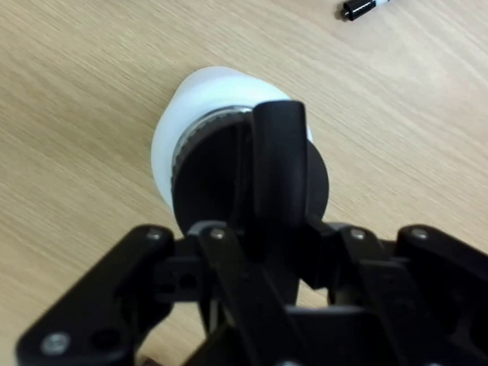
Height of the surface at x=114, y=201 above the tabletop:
0 cm
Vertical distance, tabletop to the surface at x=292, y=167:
28 cm
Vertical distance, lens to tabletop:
42 cm
